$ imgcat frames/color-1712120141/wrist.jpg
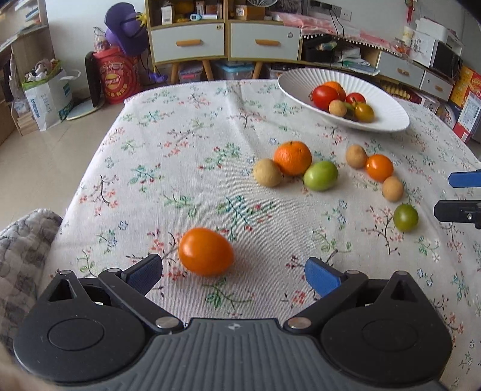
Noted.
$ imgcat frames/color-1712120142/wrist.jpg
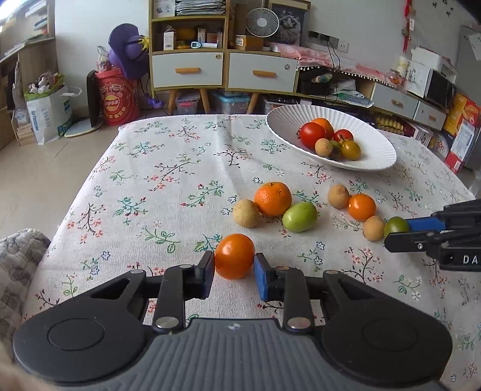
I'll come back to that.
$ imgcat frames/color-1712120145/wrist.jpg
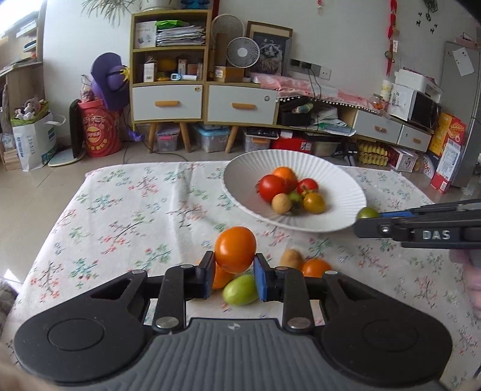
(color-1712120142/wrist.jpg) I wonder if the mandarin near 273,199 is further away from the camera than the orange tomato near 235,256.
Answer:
yes
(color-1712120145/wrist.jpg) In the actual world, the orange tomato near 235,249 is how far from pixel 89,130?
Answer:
Estimated: 1300 mm.
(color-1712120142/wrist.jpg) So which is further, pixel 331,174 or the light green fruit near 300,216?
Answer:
pixel 331,174
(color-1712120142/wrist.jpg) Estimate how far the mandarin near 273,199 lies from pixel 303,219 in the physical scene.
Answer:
35 mm
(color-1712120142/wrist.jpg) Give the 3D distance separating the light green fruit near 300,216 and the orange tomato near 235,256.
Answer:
It's about 84 mm.
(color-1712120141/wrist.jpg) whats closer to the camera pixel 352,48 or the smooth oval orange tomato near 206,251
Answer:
Going with the smooth oval orange tomato near 206,251.
